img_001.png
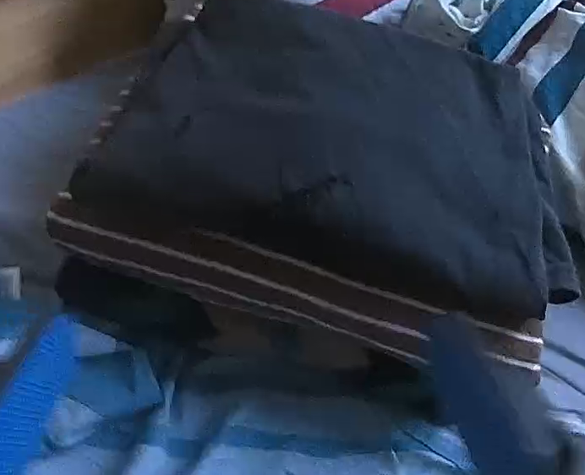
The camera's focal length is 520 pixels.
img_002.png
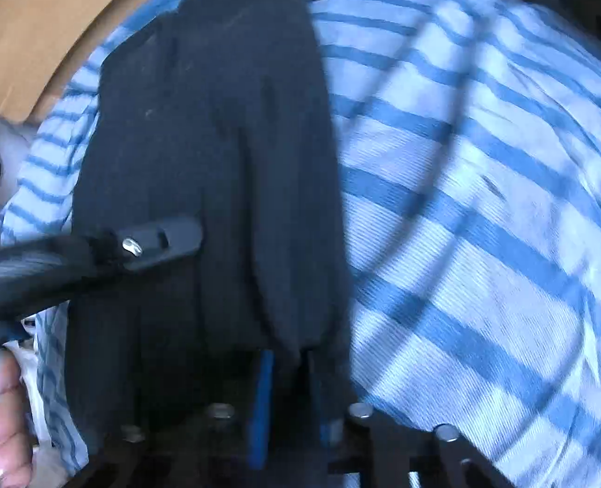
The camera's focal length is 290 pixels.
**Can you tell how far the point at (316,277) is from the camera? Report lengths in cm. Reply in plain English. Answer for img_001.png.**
It's about 24.2 cm away.

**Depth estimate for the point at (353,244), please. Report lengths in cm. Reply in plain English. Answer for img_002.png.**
Depth: 12.8 cm.

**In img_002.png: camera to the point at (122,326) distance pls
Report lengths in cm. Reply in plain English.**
About 13.5 cm from the camera.

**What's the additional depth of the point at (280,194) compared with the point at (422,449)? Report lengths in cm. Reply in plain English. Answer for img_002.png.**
The point at (280,194) is 6.9 cm farther back.

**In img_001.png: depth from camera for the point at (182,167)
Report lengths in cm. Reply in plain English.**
The depth is 22.6 cm.

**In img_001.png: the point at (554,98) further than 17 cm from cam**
Yes.

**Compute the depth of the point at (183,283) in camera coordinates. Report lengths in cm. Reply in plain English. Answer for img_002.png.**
Its depth is about 12.8 cm.

